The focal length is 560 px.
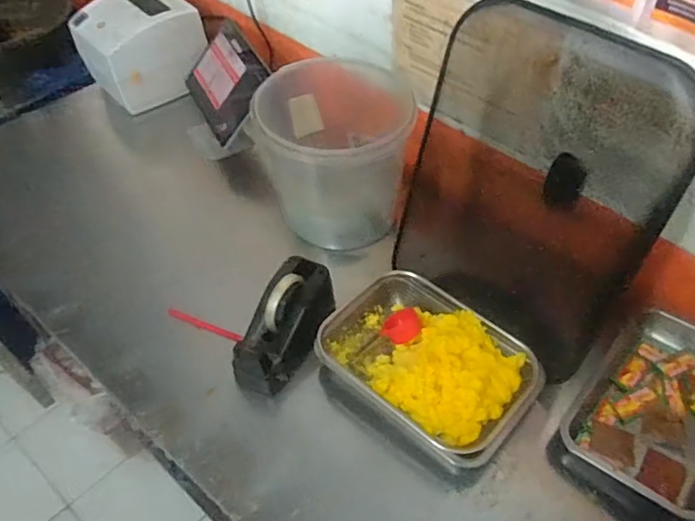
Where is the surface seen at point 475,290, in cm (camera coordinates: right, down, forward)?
(22.8, 5.4, 95.5)

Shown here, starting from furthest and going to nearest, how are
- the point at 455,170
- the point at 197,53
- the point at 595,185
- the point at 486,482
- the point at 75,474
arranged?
the point at 75,474 > the point at 197,53 > the point at 455,170 > the point at 595,185 > the point at 486,482

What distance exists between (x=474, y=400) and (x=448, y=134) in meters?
0.453

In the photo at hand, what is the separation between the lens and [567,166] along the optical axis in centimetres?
83.6

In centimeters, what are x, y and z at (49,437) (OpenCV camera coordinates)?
(-81.2, 49.5, 157.5)

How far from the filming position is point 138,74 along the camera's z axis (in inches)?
46.99

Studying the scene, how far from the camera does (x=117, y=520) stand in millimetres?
1435

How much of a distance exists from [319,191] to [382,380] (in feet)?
1.152

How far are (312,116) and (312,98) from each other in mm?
30

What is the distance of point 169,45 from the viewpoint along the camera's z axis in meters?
1.206

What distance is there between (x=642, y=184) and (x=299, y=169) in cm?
52.2

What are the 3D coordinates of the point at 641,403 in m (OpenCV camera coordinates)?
(0.433, 0.210, 0.763)

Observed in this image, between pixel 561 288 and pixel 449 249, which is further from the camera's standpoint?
pixel 449 249

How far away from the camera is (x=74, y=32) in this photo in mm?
1214

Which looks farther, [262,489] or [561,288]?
[561,288]

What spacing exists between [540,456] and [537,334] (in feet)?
0.730

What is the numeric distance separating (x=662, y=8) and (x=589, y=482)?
601 millimetres

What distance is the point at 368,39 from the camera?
987 mm

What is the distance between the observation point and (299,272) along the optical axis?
0.846 meters

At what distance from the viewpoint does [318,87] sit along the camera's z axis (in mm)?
1008

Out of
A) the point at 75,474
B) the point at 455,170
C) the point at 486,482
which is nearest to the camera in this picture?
the point at 486,482

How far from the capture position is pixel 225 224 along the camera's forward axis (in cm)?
178.9

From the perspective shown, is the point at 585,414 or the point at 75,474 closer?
the point at 585,414
